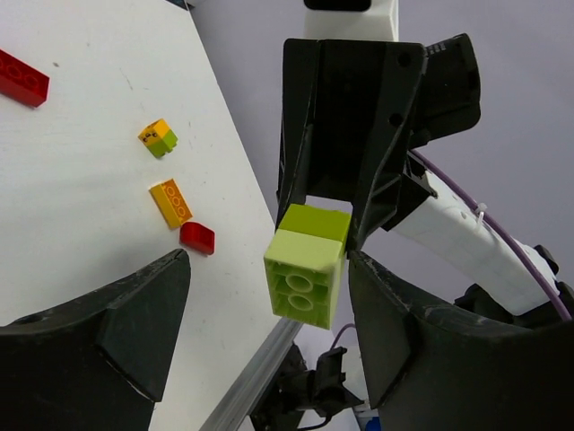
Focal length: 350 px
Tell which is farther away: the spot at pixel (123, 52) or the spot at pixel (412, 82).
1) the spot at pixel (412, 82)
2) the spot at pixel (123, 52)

2) the spot at pixel (123, 52)

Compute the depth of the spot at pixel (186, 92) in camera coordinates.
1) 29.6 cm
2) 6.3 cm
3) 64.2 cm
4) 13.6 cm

3) 64.2 cm

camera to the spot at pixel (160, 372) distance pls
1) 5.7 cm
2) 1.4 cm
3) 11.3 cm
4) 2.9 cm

3) 11.3 cm

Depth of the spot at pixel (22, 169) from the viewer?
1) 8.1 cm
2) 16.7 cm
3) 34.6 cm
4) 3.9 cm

3) 34.6 cm

